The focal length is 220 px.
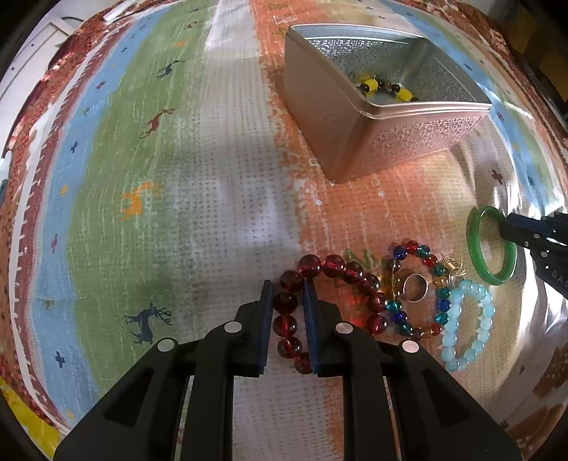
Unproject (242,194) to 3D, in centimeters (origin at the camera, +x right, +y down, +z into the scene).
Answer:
(-2.8, -2.5, 13.3)

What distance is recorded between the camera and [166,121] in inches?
5.73

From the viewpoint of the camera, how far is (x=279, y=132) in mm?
146

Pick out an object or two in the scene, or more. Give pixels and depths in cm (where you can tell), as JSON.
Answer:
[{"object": "pale blue bead bracelet", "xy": [469, 323]}, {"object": "multicoloured bead bracelet", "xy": [419, 287]}, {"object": "red bead bracelet", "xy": [330, 298]}, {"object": "small gold trinket", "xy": [453, 266], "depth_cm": 12.8}, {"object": "metal tin", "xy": [383, 117], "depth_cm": 7.8}, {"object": "woven cloth", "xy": [142, 177], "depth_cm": 13.2}]

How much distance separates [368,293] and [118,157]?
0.725 feet

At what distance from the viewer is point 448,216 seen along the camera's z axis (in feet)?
0.452

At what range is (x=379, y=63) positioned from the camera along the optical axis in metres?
0.139

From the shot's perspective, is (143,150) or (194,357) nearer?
(194,357)

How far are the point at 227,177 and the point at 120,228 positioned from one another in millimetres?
86

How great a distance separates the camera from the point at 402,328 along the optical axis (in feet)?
0.387

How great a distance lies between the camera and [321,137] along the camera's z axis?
0.124m

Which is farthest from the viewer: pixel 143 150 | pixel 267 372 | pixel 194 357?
pixel 143 150

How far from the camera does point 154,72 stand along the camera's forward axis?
163 millimetres

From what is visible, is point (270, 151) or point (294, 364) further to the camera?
point (270, 151)

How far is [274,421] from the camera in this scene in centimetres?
9.9

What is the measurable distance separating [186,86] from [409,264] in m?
0.240

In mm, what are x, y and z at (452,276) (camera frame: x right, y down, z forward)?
(122, 31, 126)

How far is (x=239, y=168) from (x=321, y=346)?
4.58 inches
